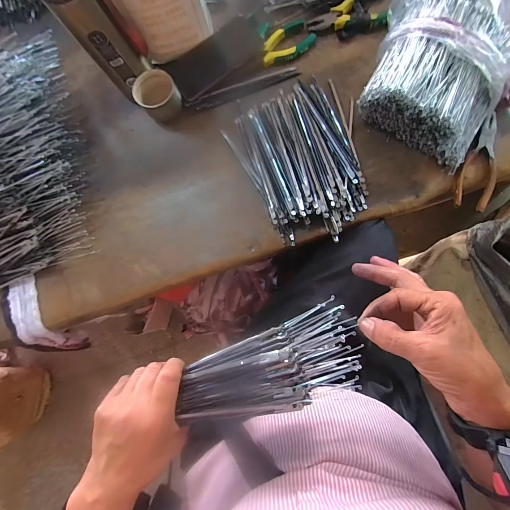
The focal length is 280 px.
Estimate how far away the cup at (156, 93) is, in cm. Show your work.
Edge pixels: (138, 75), (178, 115)
True size ≈ 8.9 cm
Apparent size = √((178 - 138)² + (115 - 75)²) = 57 px
Distance = focal length · true size / apparent size = 280 · 8.9 / 57 = 43.7 cm
